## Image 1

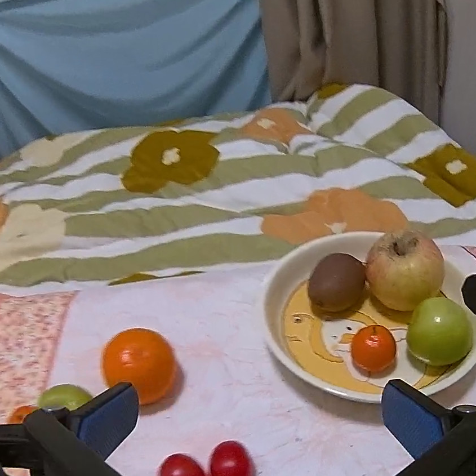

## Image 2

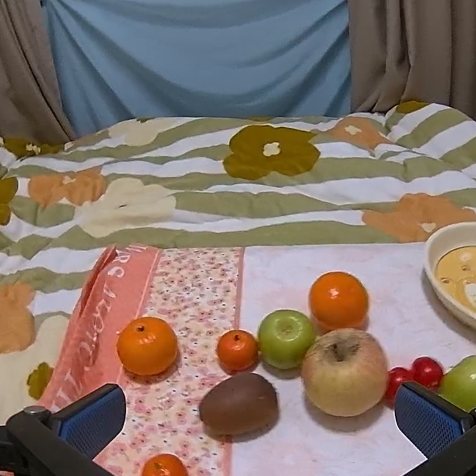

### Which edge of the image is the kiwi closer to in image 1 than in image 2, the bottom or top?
top

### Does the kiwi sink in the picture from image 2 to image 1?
no

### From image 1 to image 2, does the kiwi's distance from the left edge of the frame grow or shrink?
shrink

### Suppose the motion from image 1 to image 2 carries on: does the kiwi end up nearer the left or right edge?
left

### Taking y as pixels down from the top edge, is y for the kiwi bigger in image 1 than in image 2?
no

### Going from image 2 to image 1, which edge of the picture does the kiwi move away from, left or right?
left

